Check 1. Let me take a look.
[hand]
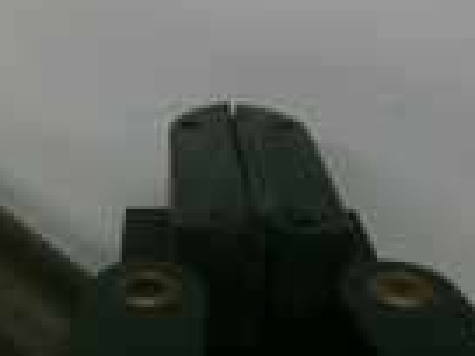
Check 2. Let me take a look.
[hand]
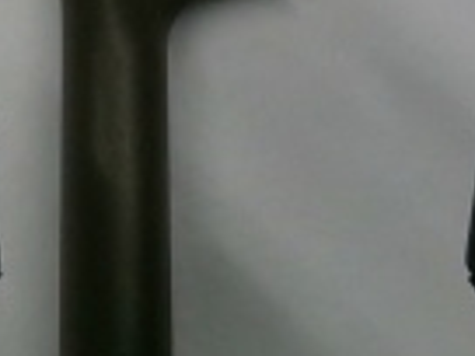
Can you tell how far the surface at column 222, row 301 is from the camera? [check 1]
7.8cm
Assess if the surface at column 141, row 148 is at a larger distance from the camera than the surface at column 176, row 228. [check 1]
Yes
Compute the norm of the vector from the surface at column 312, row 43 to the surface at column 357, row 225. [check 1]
4.9cm
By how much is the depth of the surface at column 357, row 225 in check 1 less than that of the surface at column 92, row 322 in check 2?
3.7cm
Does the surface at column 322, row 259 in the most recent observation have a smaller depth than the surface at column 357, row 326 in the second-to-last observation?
No
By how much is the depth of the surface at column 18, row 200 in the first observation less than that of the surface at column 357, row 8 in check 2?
3.8cm
